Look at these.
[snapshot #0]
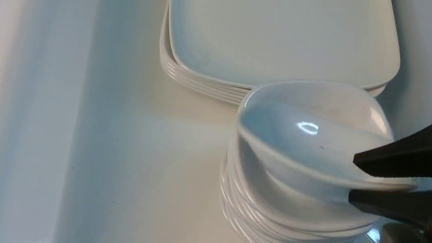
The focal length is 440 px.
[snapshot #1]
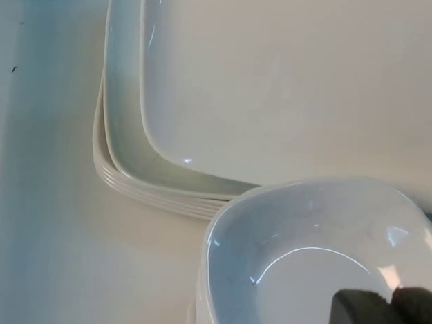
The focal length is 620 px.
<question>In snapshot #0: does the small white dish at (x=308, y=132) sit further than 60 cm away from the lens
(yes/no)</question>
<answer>no</answer>
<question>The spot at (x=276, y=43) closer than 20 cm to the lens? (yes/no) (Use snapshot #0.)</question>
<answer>no</answer>
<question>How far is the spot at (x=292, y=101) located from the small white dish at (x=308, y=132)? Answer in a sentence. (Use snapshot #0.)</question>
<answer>The distance of the spot at (x=292, y=101) from the small white dish at (x=308, y=132) is about 3.7 cm.</answer>
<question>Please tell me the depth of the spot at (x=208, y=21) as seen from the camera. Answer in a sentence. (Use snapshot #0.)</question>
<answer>The distance between the lens and the spot at (x=208, y=21) is 46.2 cm.</answer>
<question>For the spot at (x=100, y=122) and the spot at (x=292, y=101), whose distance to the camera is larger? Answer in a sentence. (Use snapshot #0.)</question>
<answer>Looking at the spot at (x=100, y=122) and the spot at (x=292, y=101), the one further back is the spot at (x=100, y=122).</answer>
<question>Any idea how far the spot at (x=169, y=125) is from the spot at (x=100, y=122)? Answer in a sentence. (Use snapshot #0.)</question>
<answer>The spot at (x=169, y=125) and the spot at (x=100, y=122) sit about 6.8 cm from each other.</answer>
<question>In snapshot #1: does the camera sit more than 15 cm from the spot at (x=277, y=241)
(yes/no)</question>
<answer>yes</answer>
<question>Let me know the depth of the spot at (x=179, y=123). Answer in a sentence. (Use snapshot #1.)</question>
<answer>The depth of the spot at (x=179, y=123) is 42.5 cm.</answer>
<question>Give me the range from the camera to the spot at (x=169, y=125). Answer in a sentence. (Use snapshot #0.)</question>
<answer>The spot at (x=169, y=125) lies at roughly 45.8 cm from the camera.</answer>
